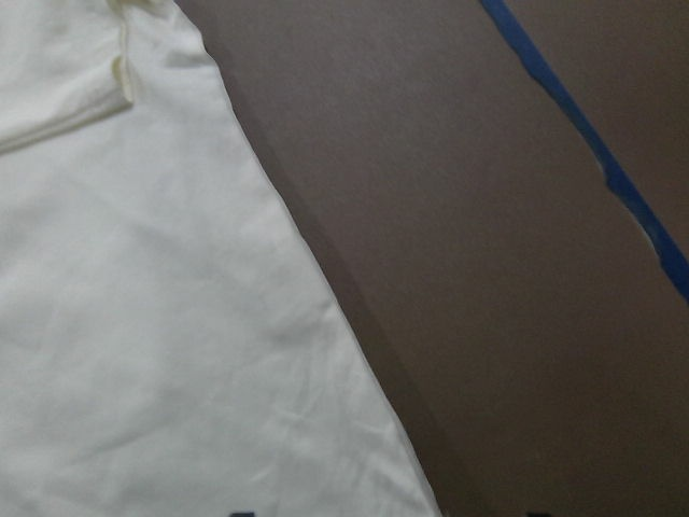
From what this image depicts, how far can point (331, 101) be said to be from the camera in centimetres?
24.9

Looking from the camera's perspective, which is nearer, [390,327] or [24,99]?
[390,327]

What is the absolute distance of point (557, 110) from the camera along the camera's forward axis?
0.751 ft

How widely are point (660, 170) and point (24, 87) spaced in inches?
12.94

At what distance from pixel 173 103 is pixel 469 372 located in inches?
7.77

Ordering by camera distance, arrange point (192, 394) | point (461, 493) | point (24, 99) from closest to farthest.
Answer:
point (461, 493) → point (192, 394) → point (24, 99)

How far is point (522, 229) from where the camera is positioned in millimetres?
221

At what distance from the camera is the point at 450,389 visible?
212 mm

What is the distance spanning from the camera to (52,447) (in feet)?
0.770

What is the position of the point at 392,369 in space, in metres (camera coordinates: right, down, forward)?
(0.020, 0.050, 0.218)

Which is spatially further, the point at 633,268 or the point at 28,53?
the point at 28,53

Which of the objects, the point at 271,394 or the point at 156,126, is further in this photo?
the point at 156,126

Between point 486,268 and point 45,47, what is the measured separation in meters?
0.271

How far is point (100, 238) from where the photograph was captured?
0.252 meters

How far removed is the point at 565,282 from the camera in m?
0.213

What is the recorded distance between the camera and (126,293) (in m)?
0.244

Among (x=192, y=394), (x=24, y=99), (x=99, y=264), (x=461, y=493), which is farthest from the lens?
(x=24, y=99)

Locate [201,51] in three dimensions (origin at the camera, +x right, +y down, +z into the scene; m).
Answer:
(-0.076, -0.109, 0.264)

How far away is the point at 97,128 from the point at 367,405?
20.0 cm

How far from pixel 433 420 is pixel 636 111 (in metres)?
0.164

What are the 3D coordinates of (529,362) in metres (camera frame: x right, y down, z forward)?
(0.077, 0.044, 0.209)

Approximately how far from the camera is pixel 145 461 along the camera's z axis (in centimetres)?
22.6

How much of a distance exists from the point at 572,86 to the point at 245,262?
0.172 meters
